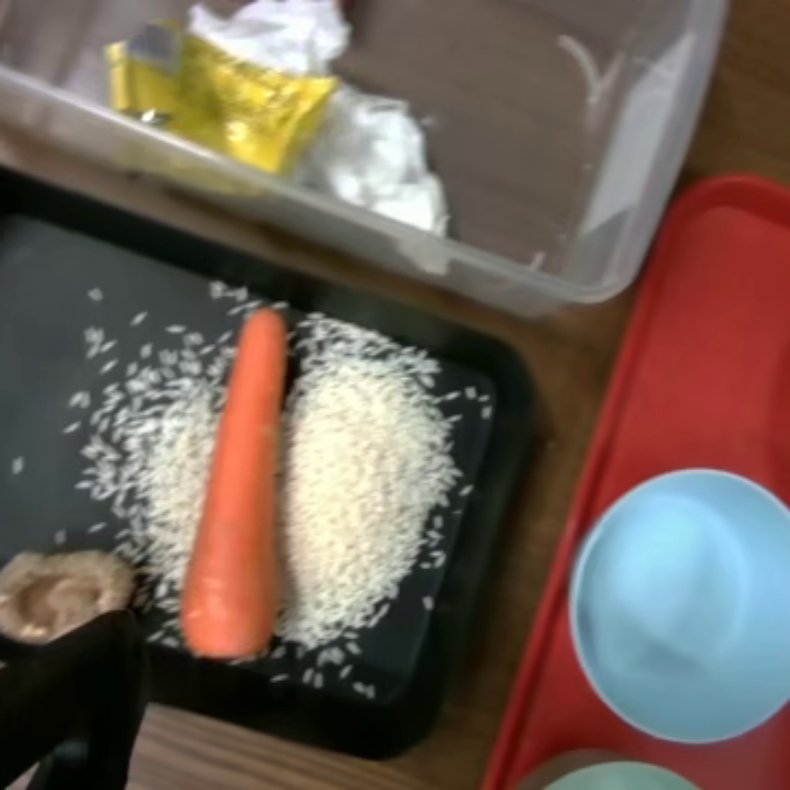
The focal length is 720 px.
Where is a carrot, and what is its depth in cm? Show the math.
Position in the image: (229, 602)
Endpoints: (225, 656), (254, 315)
Size in the image = sqrt((254 - 225)^2 + (656 - 315)^2) = 342 px
Actual size: about 14.5 cm
Distance from the camera = focal length * actual size / size in the image = 720 * 14.5 / 342 = 30.5 cm
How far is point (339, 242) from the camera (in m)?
0.328
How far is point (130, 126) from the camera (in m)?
0.242
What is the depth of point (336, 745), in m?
0.296
